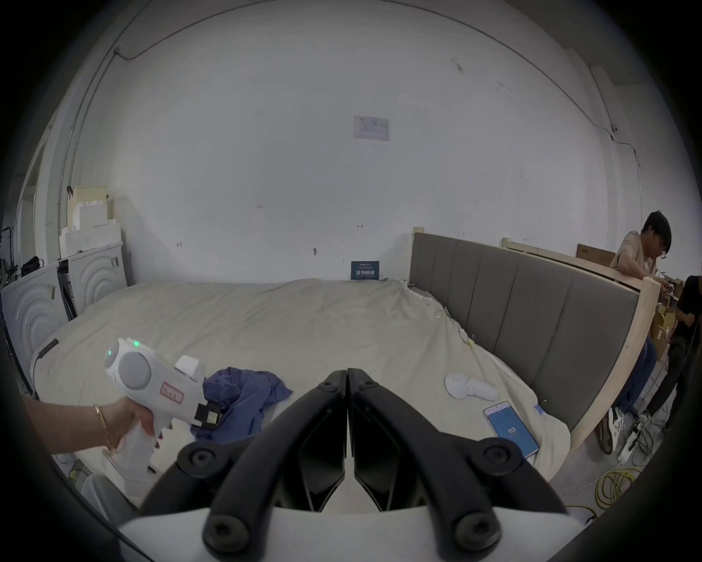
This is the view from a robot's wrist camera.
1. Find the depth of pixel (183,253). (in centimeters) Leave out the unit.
111.9
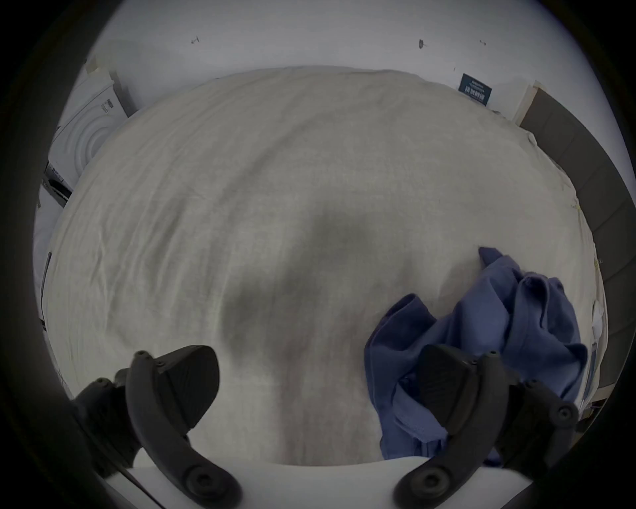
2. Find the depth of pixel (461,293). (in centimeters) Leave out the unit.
12.4
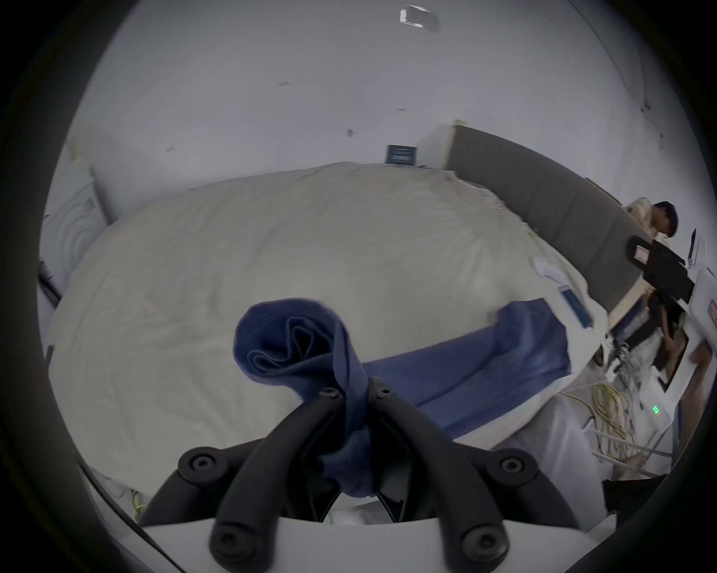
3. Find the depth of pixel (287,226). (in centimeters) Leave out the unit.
51.6
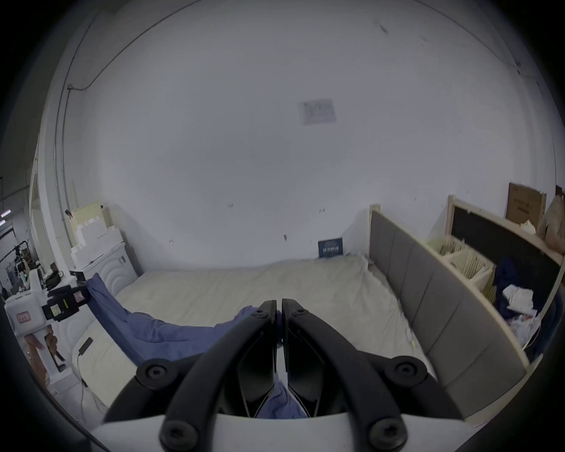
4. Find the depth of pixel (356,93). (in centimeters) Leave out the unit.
83.5
